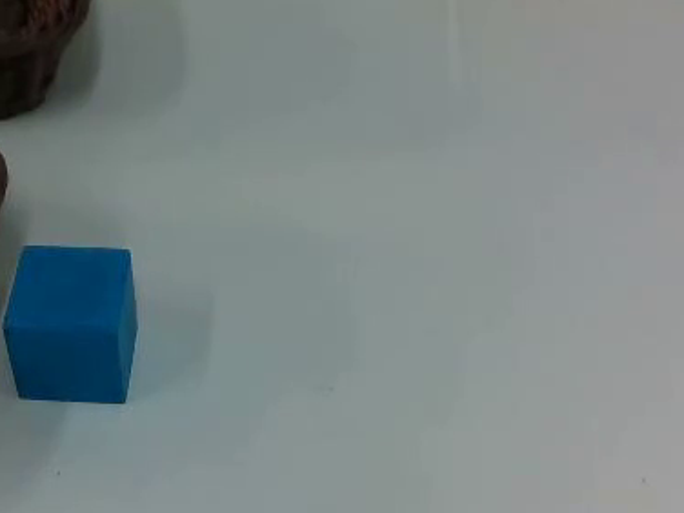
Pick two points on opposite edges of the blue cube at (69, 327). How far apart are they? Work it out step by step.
True size ≈ 6.7 cm
Opposite edges: (67, 399), (73, 248)
Size in the image = √((73 - 67)² + (399 - 248)²) = 151 px
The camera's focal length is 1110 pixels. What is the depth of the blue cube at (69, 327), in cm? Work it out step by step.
Depth = focal length · true size / size in the image = 1110 · 6.7 / 151 = 49.3 cm
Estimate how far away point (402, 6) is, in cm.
68.2
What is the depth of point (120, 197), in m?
0.583
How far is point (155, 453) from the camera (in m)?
0.476
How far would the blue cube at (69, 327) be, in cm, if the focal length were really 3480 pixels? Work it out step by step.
Depth = focal length · true size / size in the image = 3480 · 6.7 / 151 = 154.4 cm
